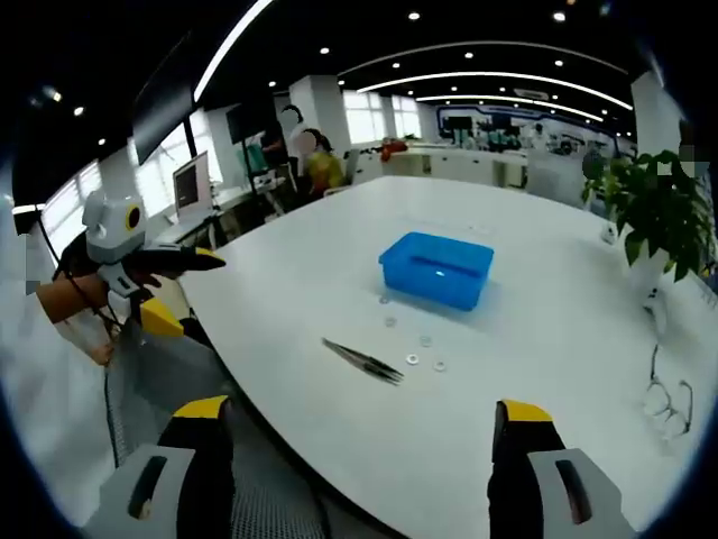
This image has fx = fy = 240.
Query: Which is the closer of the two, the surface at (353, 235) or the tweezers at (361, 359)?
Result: the tweezers at (361, 359)
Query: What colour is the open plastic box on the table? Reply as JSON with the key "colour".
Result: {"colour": "blue"}
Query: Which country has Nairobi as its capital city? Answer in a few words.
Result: Kenya
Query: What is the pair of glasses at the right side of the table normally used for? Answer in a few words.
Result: Helping someone see clearly
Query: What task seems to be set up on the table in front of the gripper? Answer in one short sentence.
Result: Small ring-shaped parts seem to be getting picked up and placed in a container.
